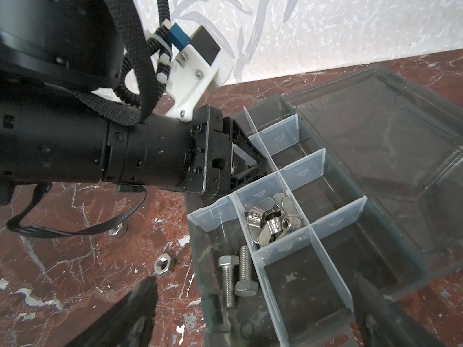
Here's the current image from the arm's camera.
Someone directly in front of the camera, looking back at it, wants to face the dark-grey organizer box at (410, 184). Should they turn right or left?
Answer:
Left
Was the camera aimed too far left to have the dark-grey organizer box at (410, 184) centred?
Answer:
Yes
